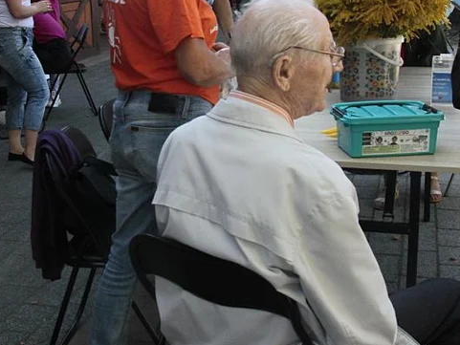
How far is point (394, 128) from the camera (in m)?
2.549
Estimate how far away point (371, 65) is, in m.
3.068
